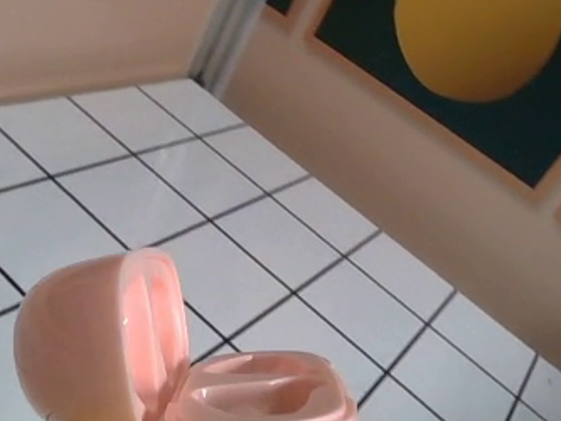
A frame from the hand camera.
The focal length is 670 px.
[request] Which has the larger depth value, the point at 521,90 or the point at 213,332?
[reply] point at 521,90
[request] Which is closer: the point at 524,160, the point at 305,81?
[reply] point at 524,160
[request] Do you think the point at 324,196 or the point at 437,394 is closer to the camera?
[reply] point at 437,394
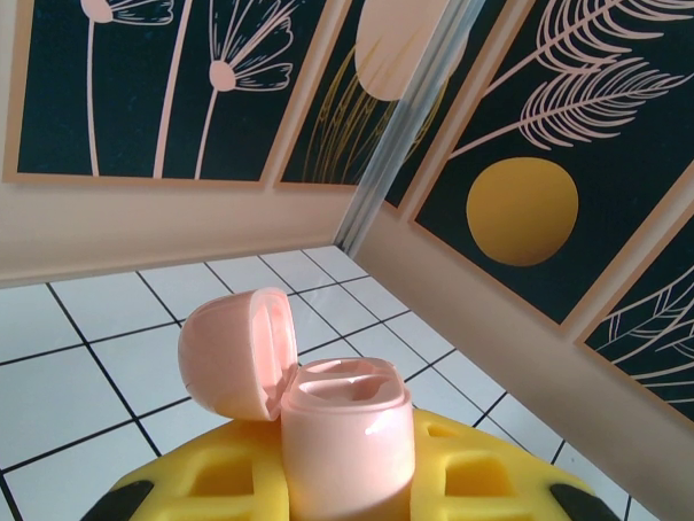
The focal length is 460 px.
[request] Which has the larger depth value, the point at 453,357 or the point at 423,397?
[reply] point at 453,357
[request] Which is closer: the point at 40,481, the point at 299,380?
[reply] point at 299,380
[request] Do you think the open pink plastic charging case at pixel 345,430 or the point at 656,191 is closer to the camera?
[reply] open pink plastic charging case at pixel 345,430
